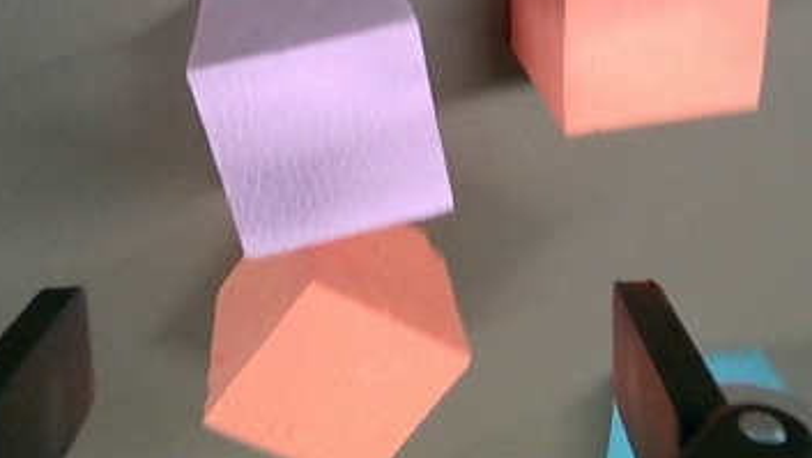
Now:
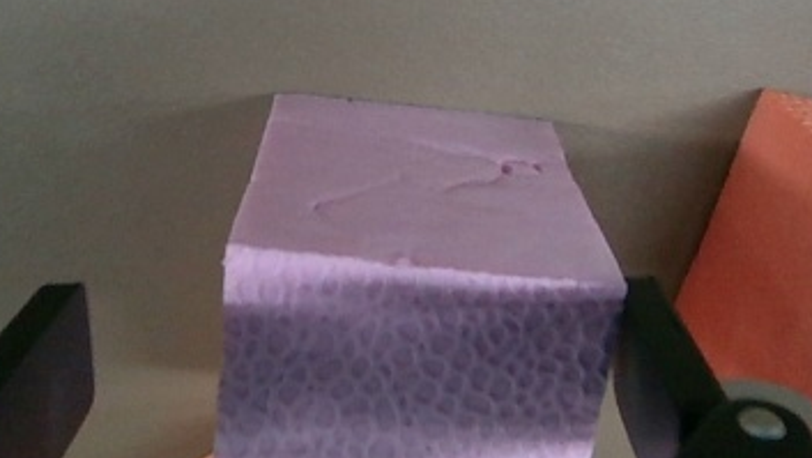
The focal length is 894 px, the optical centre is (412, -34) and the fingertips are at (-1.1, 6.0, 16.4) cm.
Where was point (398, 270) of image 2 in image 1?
[286, 53]
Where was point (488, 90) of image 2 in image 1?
out of view
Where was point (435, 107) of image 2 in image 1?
out of view
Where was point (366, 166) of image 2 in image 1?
[265, 10]
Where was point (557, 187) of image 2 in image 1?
out of view
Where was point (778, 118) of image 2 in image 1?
out of view
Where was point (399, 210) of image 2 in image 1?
[285, 24]
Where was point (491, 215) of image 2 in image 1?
[339, 10]
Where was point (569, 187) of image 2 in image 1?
out of view
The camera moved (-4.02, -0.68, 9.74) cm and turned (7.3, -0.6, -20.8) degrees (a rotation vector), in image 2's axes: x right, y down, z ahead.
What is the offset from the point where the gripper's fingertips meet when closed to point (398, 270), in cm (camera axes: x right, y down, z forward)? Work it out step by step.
In image 1: (286, 53)
Lens distortion: small
Corrected for the turn = (286, 53) rotated by (-7.3, 0.6, 20.8) degrees = (250, 117)
Disparity in y = 117 - 270 = -153 px
Pixels from centre = 117 - (-34) = 151 px
Depth = (focal length * move down - pixels from centre * move ahead) / disparity = (894 * (-0.68) - 151 * 9.74) / (-153) = (-607.92 - 1470.74) / (-153) = -2078.66 / (-153) = 13.6 cm
Right of the camera = (x - centre x) * depth / focal length = (398 - 412) * 13.6 / 894 = -0.2 cm
Down from the camera = (y - centre y) * depth / focal length = (270 - (-34)) * 13.6 / 894 = 4.6 cm
Offset = (right, down, depth) - fingertips = (-0.2, 4.6, 13.6) - (-1.1, 6.0, 16.4) = (0.9, -1.4, -2.8) cm
Between the fingers? maybe
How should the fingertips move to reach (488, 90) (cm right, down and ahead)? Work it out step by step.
In image 1: out of view, so can't triangulate
Estimated depth ~ 19.1 cm
Right of the camera = (x - centre x) * depth / focal length = (488 - 412) * 19.1 / 894 = 1.6 cm
Down from the camera = (y - centre y) * depth / focal length = (90 - (-34)) * 19.1 / 894 = 2.6 cm
Offset = (right, down, depth) - fingertips = (1.6, 2.6, 19.1) - (-1.1, 6.0, 16.4) = (2.7, -3.4, 2.7) cm
Between the fingers? no
